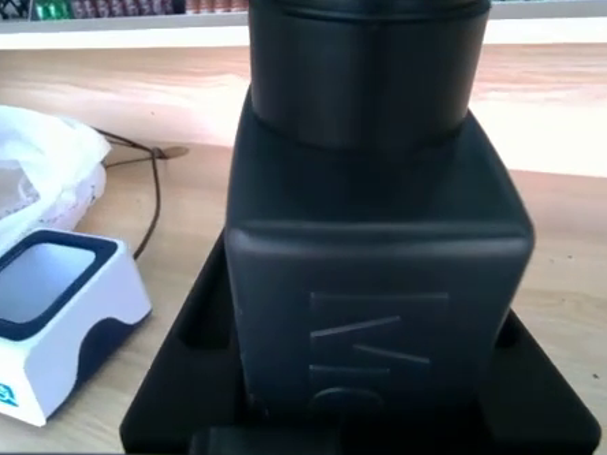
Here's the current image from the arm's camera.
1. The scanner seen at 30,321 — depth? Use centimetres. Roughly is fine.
28 cm.
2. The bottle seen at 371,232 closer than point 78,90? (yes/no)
Yes.
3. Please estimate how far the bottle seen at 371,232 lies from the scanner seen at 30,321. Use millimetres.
295 mm.
